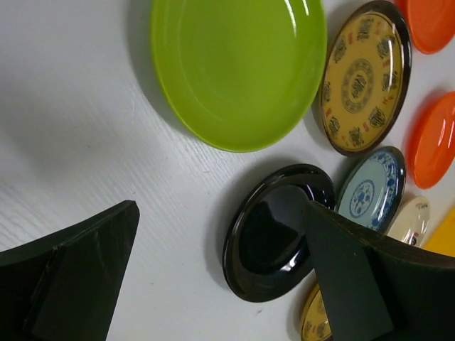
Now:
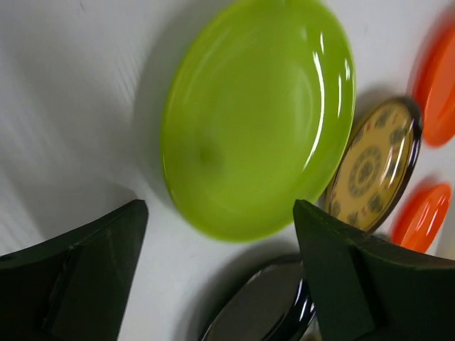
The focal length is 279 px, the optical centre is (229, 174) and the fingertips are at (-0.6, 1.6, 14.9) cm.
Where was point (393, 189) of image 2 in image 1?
[393, 101]
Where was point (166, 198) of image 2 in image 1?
[169, 116]
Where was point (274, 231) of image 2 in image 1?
[276, 139]
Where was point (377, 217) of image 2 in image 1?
[381, 130]
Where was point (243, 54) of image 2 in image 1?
out of view
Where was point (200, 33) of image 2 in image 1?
out of view
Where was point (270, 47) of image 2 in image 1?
out of view
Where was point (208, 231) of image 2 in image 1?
[213, 143]
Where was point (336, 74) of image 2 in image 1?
out of view
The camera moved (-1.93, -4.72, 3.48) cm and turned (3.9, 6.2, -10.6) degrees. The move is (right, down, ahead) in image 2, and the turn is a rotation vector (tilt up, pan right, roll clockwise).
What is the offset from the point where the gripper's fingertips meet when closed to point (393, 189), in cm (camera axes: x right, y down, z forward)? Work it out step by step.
Match in image 1: (393, 101)
Lens distortion: small
Without the rotation = (393, 101) rotated by (-3.9, -6.2, 10.6) degrees = (361, 151)
Shift in y = 151 - 189 = -38 px
Pixels from centre = 151 - 174 = -23 px
Depth = (focal length · move down - pixels from centre · move ahead) / shift = (279 · (-4.72) - (-23) · 3.48) / (-38) = (-1316.88 - (-80.04)) / (-38) = -1236.84 / (-38) = 32.5 cm
Right of the camera ≈ 19.3 cm
Down from the camera ≈ 1.7 cm
From the fingertips = (right, down, depth) - fingertips = (19.3, 1.7, 32.5) - (-0.6, 1.6, 14.9) = (19.9, 0.1, 17.6) cm
Between the fingers? no
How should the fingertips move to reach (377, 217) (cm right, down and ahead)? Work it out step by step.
Match in image 1: (381, 130)
Lens distortion: small
Without the rotation = (381, 130) rotated by (-3.9, -6.2, 10.6) degrees = (347, 175)
Shift in y = 175 - 217 = -42 px
Pixels from centre = 175 - 174 = 1 px
Depth = (focal length · move down - pixels from centre · move ahead) / shift = (279 · (-4.72) - 1 · 3.48) / (-42) = (-1316.88 - 3.48) / (-42) = -1320.36 / (-42) = 31.4 cm
Right of the camera = (x - centre x) · depth / focal length = (377 - 229) · 31.4 / 279 = 16.7 cm
Down from the camera = (y - centre y) · depth / focal length = (217 - 174) · 31.4 / 279 = 4.8 cm
From the fingertips = (right, down, depth) - fingertips = (16.7, 4.8, 31.4) - (-0.6, 1.6, 14.9) = (17.3, 3.2, 16.5) cm
Between the fingers? no
